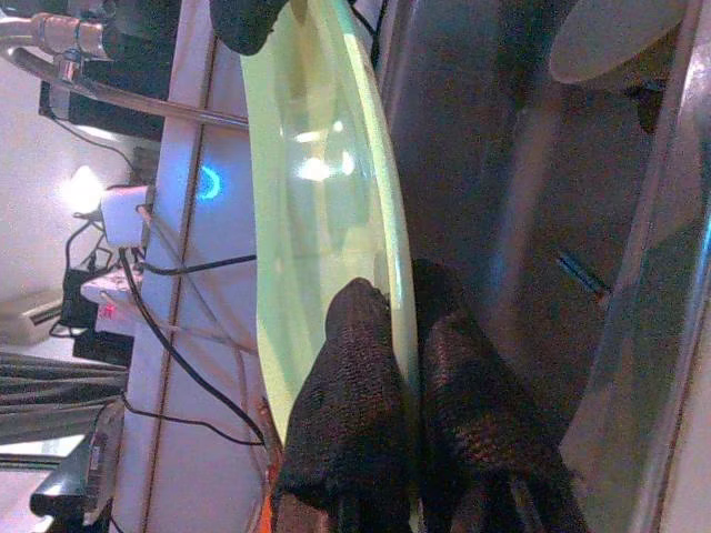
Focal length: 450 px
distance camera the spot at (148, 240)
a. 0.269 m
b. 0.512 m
b. 0.512 m

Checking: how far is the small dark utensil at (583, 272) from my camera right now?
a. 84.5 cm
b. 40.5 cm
b. 40.5 cm

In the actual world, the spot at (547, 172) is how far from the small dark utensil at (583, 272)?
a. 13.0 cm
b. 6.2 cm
a. 13.0 cm

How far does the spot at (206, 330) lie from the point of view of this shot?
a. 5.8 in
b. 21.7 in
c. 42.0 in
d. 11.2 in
b. 21.7 in

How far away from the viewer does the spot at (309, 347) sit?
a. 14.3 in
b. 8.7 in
b. 8.7 in

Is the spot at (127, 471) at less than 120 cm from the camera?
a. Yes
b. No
a. Yes

